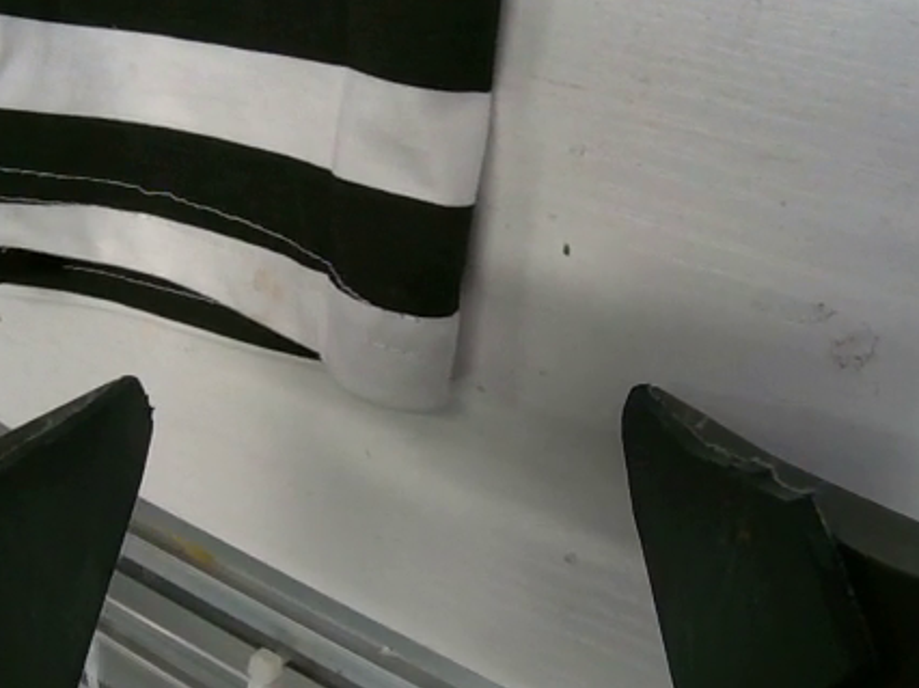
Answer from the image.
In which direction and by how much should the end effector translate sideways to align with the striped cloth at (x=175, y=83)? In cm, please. left by 4.5 centimetres
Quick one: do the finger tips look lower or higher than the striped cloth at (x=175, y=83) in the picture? lower
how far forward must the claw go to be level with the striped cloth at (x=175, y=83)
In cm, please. ~6.5 centimetres
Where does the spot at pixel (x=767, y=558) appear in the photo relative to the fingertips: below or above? below
